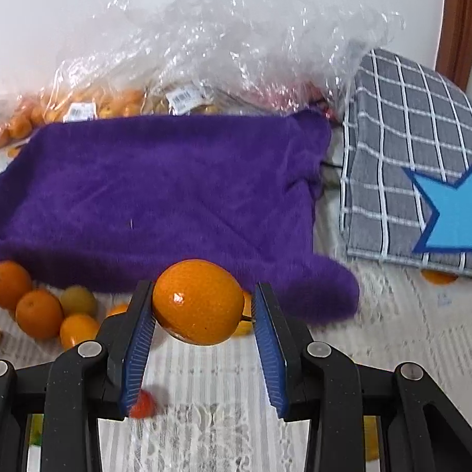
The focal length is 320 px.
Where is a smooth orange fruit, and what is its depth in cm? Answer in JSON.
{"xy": [196, 298], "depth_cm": 10.1}
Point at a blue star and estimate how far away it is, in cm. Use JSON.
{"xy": [467, 222], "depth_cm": 22.6}
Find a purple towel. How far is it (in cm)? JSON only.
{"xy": [96, 205], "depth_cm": 31.4}
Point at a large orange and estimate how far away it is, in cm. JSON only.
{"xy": [8, 280], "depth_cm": 22.1}
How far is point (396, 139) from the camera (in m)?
0.304
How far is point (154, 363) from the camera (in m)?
0.202
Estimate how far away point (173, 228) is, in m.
0.284
